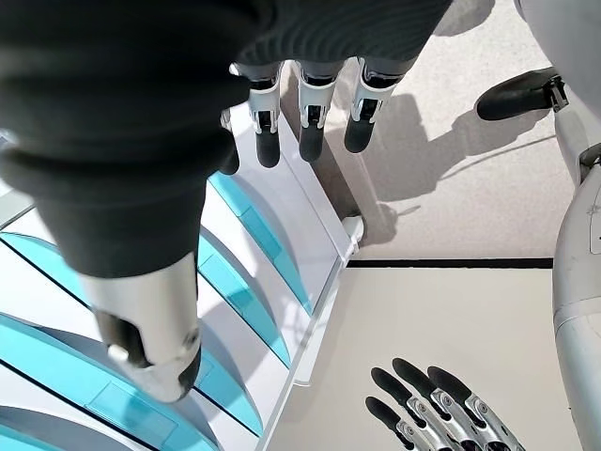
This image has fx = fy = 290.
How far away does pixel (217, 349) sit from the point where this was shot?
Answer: Approximately 46.3 cm
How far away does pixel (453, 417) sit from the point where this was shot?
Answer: Approximately 21.0 cm
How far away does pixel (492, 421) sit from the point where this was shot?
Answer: Approximately 20.2 cm
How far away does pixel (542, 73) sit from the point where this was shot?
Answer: Approximately 52.9 cm
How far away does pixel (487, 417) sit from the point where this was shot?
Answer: Approximately 20.2 cm
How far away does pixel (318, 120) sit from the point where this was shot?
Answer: Approximately 15.1 cm
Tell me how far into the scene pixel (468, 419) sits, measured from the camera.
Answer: Approximately 20.6 cm
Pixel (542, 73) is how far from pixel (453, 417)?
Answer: Approximately 62.7 cm
